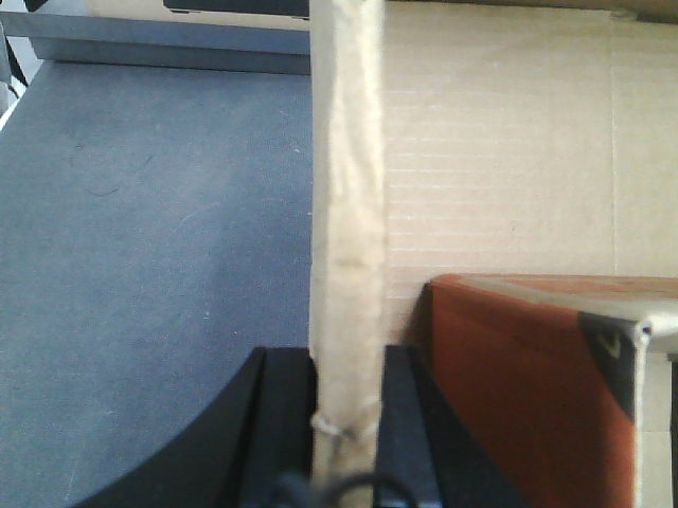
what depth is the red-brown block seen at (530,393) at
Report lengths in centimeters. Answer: 13.5 cm.
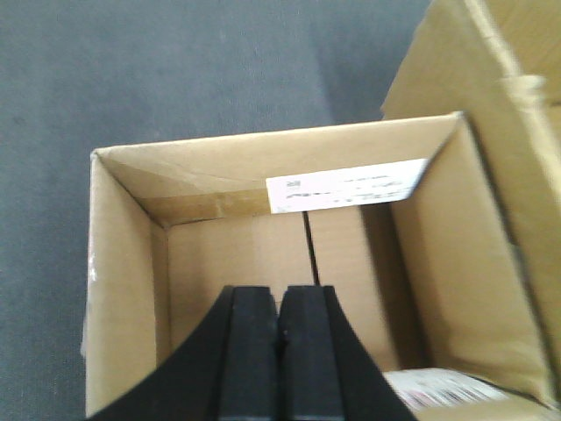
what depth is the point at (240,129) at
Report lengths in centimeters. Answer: 41.7 cm.
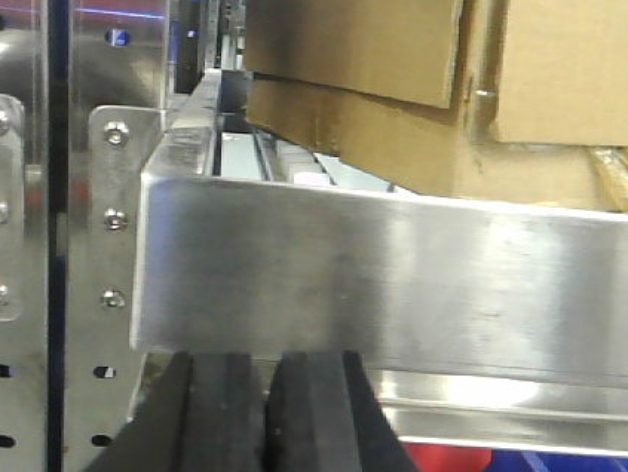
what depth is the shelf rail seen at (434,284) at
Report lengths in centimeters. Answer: 26.8 cm.
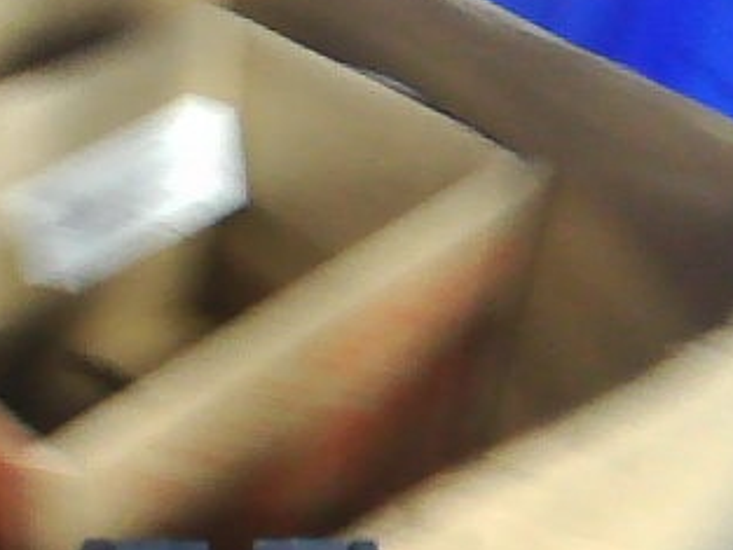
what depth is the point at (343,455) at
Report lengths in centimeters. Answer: 38.0 cm.
